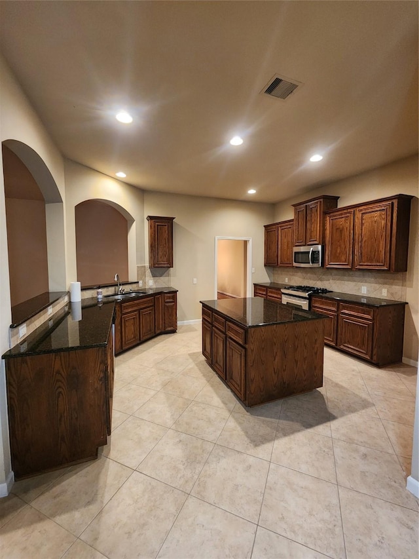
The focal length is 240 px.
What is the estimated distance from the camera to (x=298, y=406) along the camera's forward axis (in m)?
2.44

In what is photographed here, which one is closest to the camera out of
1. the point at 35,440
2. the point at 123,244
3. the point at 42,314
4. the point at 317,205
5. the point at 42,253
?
the point at 35,440

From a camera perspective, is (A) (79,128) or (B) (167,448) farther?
(A) (79,128)

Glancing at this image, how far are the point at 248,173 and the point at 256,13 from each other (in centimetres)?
271

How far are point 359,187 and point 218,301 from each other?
3133 millimetres

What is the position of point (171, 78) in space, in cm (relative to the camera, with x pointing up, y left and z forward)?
(158, 30, 186)

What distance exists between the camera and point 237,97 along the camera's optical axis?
2.08m

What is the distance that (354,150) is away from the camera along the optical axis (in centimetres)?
314

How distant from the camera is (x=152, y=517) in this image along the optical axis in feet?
4.55

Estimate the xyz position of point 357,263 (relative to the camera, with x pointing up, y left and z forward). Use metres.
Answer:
(0.26, -2.35, 3.75)

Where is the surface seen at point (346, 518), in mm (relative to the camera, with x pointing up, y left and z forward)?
(-1394, -802, 1383)

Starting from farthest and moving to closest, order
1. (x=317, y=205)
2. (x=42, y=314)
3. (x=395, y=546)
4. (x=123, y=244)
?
(x=123, y=244), (x=317, y=205), (x=42, y=314), (x=395, y=546)

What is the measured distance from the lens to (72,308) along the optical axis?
304cm

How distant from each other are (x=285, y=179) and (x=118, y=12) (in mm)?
3527

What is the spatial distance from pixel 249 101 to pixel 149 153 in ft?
5.28

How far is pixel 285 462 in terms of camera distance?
5.76 feet

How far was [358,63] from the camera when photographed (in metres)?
1.72

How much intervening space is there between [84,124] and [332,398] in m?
3.97

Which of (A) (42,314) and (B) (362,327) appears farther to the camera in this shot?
(B) (362,327)

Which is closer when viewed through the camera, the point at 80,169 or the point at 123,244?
the point at 80,169

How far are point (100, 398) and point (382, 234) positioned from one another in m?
3.98

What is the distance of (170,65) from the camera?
1.74 m

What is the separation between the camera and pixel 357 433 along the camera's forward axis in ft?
6.77
